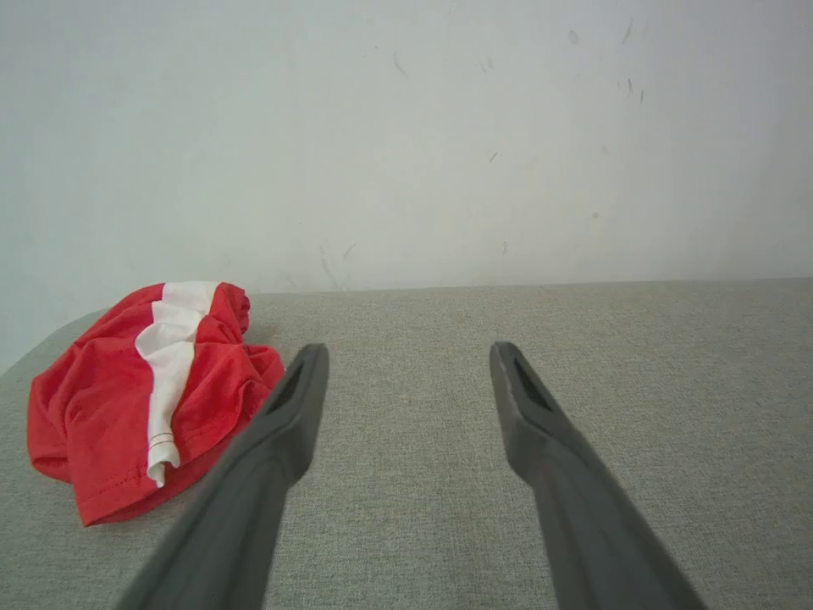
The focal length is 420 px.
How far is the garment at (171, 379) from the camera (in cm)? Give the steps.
Actual size ≈ 16.7 cm
Endpoints: (55, 478), (247, 315)
Apparent size = √((247 - 55)² + (478 - 315)²) = 252 px
Distance from the camera = focal length · actual size / apparent size = 420 · 16.7 / 252 = 27.8 cm
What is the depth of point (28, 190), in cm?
54.6
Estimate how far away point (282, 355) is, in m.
0.362
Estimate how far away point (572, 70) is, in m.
0.498
